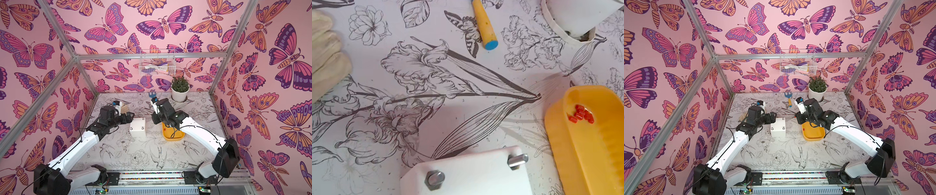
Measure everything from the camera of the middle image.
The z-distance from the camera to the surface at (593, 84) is 48.6 cm.
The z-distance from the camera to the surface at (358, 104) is 29.0 cm.
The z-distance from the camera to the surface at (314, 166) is 25.2 cm.
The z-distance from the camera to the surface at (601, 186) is 38.4 cm.
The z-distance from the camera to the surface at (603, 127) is 42.5 cm.
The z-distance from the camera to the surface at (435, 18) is 38.5 cm.
